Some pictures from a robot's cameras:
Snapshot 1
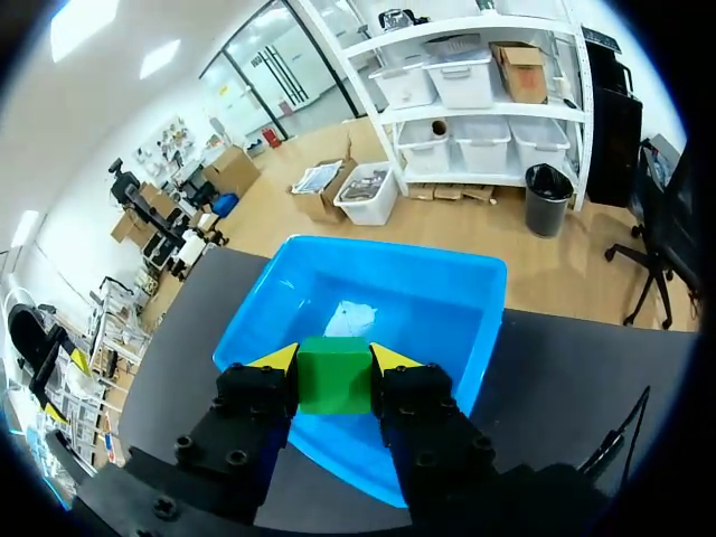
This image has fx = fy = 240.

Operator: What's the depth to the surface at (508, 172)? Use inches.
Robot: 37.2 inches.
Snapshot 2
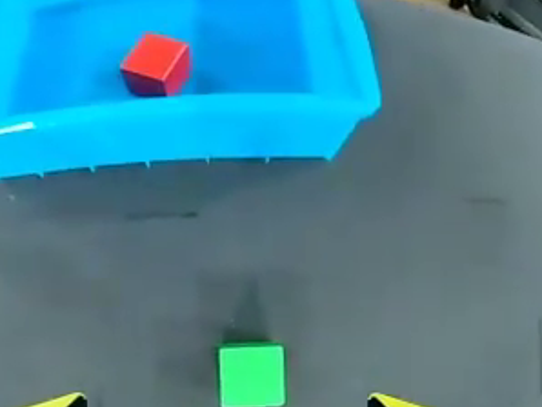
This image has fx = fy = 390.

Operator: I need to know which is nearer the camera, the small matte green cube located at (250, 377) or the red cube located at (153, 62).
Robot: The small matte green cube.
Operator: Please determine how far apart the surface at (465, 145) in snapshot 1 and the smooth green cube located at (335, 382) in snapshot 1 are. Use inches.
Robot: 47.8 inches.
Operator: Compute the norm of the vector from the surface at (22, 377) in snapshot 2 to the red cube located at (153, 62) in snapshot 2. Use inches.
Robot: 7.6 inches.
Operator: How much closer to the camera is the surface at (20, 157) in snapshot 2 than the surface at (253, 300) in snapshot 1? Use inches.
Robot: 2.6 inches.
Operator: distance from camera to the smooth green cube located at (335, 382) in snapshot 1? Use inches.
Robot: 4.2 inches.
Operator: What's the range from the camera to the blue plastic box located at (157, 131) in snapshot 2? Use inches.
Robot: 6.9 inches.
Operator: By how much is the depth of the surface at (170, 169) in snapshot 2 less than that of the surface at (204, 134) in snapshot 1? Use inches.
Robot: 130.8 inches.
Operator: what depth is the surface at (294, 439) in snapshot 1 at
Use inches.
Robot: 4.7 inches.
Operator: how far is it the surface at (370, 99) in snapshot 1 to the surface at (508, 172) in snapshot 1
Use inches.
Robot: 31.9 inches.
